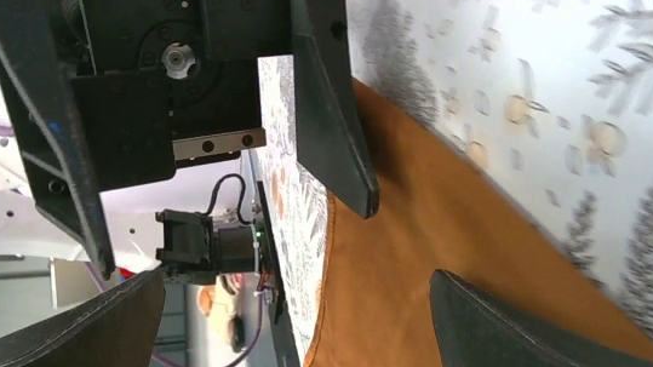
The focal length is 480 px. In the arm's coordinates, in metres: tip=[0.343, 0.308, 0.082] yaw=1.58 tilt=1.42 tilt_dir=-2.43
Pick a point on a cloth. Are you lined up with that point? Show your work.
Cloth: pixel (442, 219)
Spot straight below the gripper: (473, 273)
Gap right in the image ≈ -0.014 m
Gap up in the image ≈ 0.018 m
Image right, in the arm's axes = (cos(yaw), sin(yaw)) = (cos(1.58), sin(1.58)) = (-0.009, 1.000)
Image up, in the arm's axes = (-sin(yaw), cos(yaw)) = (-1.000, -0.009)
Move = gap right * image right + gap up * image up = -0.014 * (-0.009, 1.000) + 0.018 * (-1.000, -0.009) = (-0.018, -0.014) m
Target = tip + move = (0.343, 0.308) + (-0.018, -0.014) = (0.325, 0.294) m
Length of the move = sqrt((-0.018)^2 + (-0.014)^2) = 0.023 m
Lined up (within 0.02 m)? 0.023 >= 0.02, so no
